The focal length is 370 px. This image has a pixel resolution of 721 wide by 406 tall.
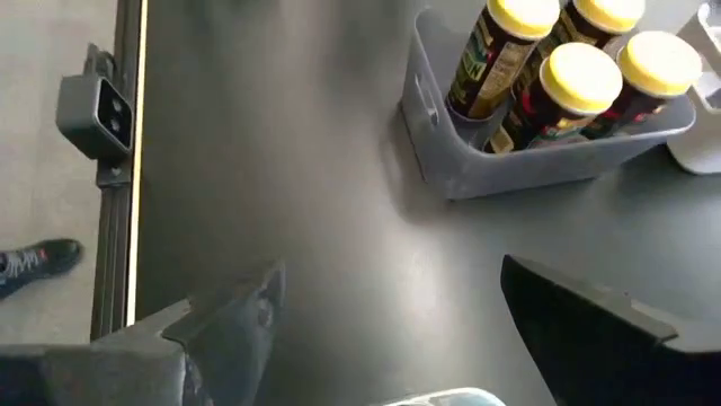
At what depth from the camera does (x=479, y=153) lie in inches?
9.03

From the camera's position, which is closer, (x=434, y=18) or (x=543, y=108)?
(x=543, y=108)

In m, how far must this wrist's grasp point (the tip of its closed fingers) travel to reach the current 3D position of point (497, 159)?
0.153

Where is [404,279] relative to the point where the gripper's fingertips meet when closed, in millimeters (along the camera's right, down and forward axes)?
(20, 37, 166)

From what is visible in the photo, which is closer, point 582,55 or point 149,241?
point 582,55

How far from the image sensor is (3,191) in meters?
1.082

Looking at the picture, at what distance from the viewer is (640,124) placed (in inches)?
10.61

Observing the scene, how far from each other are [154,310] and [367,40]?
0.303 metres

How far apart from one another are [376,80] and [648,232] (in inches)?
10.99

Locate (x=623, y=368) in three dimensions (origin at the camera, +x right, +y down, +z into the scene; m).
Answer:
(0.046, 0.028, 0.063)

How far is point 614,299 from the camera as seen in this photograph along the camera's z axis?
0.244ft

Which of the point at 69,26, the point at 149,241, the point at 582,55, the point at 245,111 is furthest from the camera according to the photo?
the point at 69,26

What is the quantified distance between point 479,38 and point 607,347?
0.258m

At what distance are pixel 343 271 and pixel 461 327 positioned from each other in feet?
0.316

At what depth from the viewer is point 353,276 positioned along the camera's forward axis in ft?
0.875

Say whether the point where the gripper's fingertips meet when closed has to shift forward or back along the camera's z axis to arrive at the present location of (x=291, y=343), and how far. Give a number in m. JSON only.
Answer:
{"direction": "forward", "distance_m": 0.136}

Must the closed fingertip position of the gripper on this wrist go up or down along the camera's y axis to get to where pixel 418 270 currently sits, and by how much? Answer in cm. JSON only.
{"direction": "down", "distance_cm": 3.1}

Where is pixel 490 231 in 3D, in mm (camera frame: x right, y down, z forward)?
(105, 21, 302)

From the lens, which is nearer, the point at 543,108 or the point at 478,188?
the point at 543,108

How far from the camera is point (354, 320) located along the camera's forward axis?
256mm

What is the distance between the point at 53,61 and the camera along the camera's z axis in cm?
128.4

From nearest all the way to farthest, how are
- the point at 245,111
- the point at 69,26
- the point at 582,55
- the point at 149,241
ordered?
the point at 582,55 → the point at 149,241 → the point at 245,111 → the point at 69,26

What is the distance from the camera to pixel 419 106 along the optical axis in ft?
0.923

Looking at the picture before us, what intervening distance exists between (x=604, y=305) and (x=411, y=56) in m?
0.246

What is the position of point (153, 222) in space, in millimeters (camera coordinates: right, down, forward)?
(-157, 13, 271)

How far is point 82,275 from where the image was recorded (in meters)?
1.012
